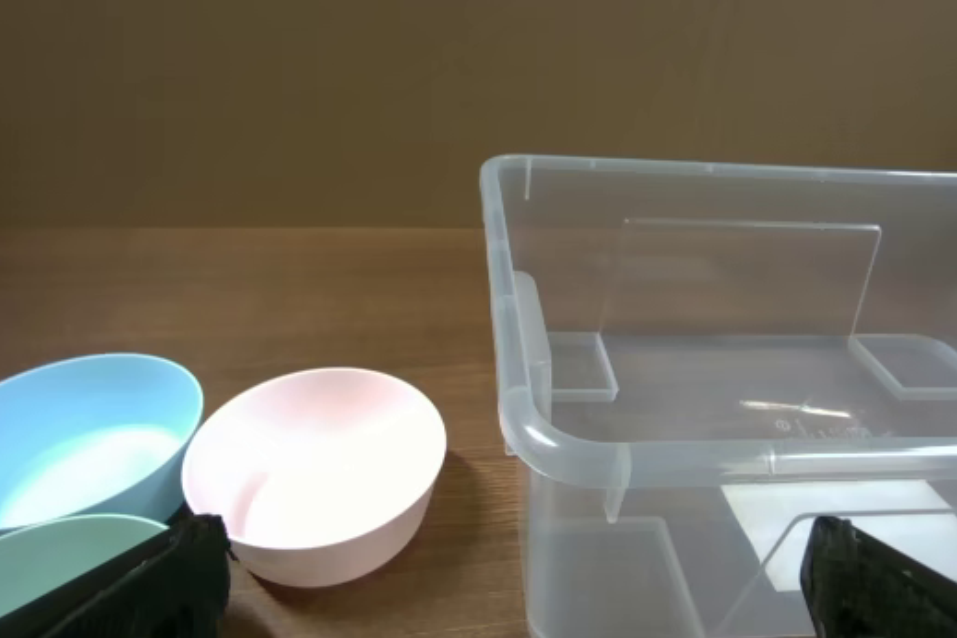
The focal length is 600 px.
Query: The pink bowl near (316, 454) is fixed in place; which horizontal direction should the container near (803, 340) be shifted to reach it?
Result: left
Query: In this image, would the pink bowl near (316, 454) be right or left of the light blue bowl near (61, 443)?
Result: right
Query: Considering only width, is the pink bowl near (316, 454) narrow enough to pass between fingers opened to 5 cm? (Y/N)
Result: N
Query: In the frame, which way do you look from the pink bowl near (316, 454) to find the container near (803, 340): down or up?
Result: up
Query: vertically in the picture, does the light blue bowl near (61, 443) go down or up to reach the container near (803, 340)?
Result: up
